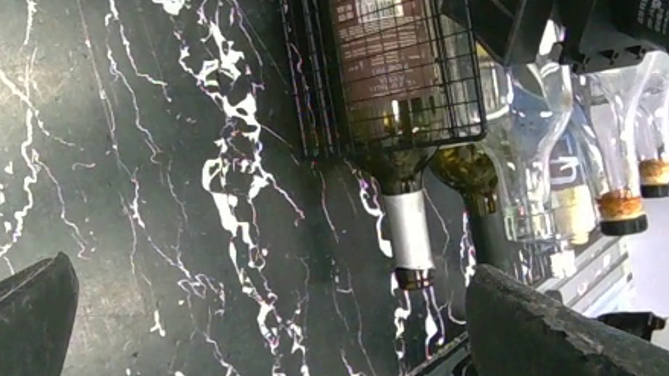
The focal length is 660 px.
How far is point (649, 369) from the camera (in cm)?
8.0
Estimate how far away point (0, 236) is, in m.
0.33
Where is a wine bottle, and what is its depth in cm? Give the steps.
Position in the image: (374, 0)
Opposite edges: (339, 81), (437, 65)
Size in the image = √((437 - 339)² + (81 - 65)²) = 99 px
Physical size ≈ 6.5 cm
Distance = focal length × physical size / size in the image = 660 × 6.5 / 99 = 43.3 cm
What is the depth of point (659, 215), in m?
0.79
